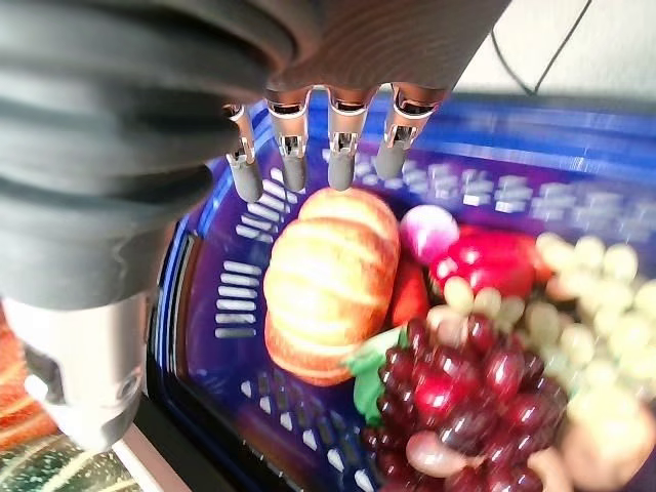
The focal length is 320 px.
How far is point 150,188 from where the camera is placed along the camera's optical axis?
0.049m

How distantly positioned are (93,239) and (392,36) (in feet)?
0.225

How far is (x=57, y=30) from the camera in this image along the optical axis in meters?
0.032

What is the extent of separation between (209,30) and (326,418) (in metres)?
0.335

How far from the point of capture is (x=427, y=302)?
12.96 inches

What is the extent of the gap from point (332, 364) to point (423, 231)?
0.167 meters

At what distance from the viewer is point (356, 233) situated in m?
0.310

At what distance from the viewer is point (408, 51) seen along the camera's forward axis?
7.3cm

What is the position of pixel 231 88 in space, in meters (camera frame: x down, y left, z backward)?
(-0.030, 0.014, -0.055)

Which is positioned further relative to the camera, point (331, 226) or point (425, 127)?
point (331, 226)

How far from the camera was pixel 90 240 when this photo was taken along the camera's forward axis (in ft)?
0.147

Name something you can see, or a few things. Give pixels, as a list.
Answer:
- red grapes (451,390)
- pumpkin (323,282)

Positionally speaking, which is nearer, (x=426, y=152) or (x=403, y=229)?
(x=426, y=152)

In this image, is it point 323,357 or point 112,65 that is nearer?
point 112,65

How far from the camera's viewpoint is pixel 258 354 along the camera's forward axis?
392mm

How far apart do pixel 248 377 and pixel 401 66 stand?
338 millimetres

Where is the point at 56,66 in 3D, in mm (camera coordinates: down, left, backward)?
(-22, 28, -35)

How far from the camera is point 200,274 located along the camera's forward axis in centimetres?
35.6
